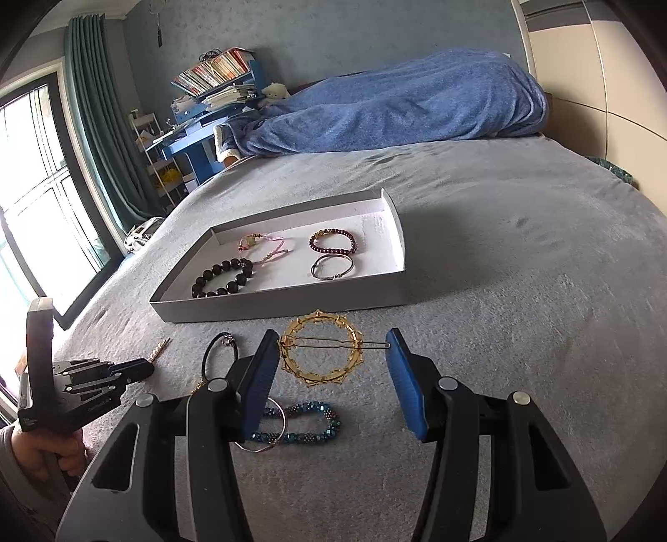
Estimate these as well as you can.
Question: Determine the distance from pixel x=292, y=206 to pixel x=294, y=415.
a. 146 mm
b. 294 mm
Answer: b.

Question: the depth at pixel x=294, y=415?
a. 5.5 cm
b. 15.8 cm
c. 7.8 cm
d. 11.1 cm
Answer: b.

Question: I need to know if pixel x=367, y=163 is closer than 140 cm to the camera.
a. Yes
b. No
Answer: a.

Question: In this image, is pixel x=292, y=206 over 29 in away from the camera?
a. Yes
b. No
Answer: b.

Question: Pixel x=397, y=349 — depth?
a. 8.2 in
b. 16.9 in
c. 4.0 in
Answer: c.

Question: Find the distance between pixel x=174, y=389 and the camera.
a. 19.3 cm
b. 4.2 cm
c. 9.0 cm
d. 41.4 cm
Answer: a.

